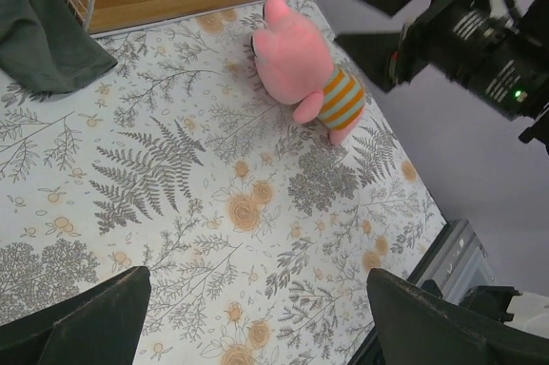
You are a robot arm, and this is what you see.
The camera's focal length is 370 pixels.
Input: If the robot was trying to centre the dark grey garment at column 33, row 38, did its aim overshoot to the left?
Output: no
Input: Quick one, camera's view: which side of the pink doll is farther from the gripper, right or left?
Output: right
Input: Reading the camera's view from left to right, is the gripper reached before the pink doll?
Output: yes
